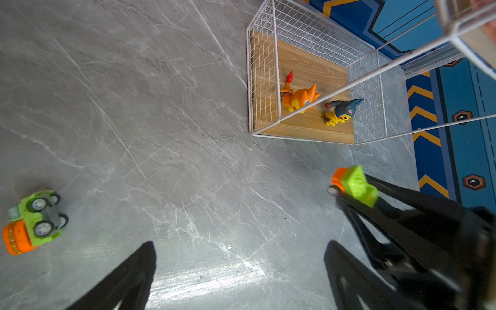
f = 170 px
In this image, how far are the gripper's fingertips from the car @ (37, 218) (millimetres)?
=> 205 millimetres
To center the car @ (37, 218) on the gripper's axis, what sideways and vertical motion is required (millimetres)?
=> left: 192 millimetres and down: 39 millimetres
